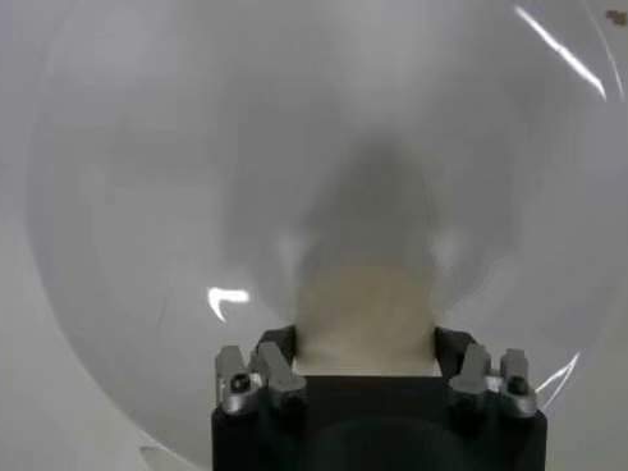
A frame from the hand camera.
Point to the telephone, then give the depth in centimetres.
This photo doesn't show any telephone.
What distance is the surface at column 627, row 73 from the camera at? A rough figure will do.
23cm
